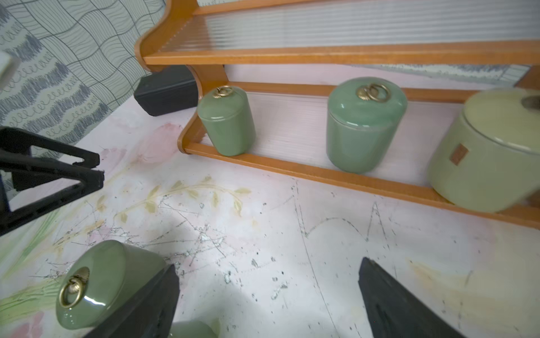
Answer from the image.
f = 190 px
The TCP reaches the sage green canister located at column 484, row 164 after a tool-frame translation of 7.4 inches to the right, 0.6 inches up and 3.4 inches forward.
The sideways and vertical offset from the gripper's axis to the small brown tag is 7.0 inches to the right and 0.8 inches up.
The remaining forward travel before the fingers are even with the small brown tag is 4.0 inches.
